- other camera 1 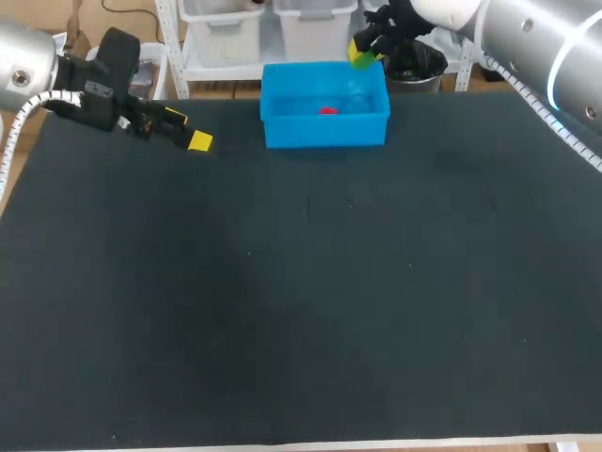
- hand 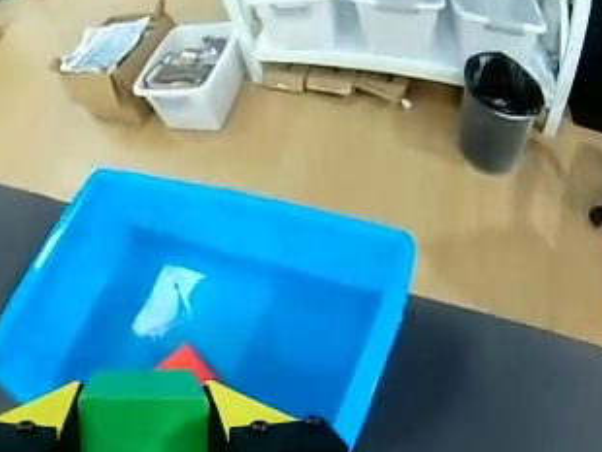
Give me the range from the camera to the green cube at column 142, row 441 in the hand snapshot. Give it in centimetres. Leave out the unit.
9.4
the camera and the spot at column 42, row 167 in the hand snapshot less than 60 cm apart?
nope
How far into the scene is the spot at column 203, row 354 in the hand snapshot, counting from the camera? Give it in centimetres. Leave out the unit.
25.8
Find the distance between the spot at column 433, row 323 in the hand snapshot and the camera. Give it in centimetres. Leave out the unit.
25.6
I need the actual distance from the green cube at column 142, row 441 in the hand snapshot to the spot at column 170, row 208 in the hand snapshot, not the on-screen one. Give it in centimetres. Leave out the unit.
19.5
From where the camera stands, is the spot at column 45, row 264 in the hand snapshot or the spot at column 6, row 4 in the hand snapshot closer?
spot at column 45, row 264 in the hand snapshot
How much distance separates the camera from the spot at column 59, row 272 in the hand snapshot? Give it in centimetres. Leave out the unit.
25.0
